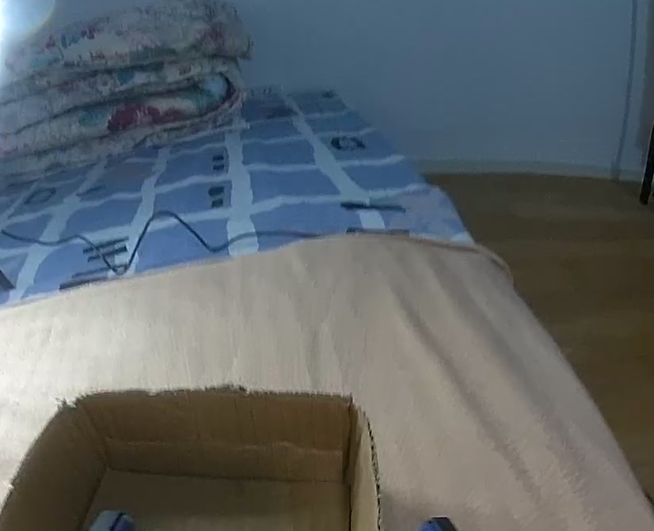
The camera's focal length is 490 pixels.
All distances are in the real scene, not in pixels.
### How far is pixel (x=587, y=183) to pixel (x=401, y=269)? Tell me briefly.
Straight line: 1.559 m.

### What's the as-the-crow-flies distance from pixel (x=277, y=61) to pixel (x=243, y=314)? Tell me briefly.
About 1.220 m.

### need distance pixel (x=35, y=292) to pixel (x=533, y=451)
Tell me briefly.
Close to 0.538 m.

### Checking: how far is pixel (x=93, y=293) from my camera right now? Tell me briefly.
0.448 m, roughly.

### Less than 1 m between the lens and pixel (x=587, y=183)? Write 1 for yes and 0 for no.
0

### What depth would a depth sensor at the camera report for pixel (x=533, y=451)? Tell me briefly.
Pixel (x=533, y=451) sits about 0.272 m away.

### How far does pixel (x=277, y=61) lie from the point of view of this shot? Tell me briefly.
I'd say 1.413 m.

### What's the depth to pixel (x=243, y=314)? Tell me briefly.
0.403 m, roughly.

